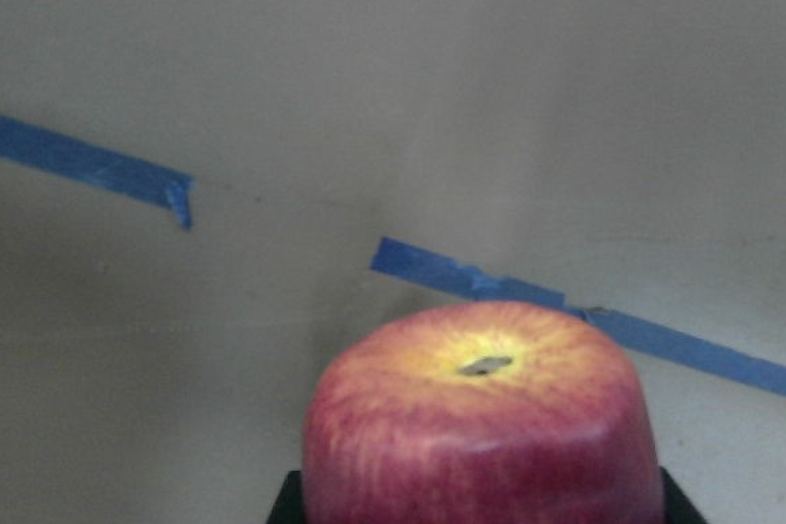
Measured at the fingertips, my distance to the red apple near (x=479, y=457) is 2.7 centimetres.
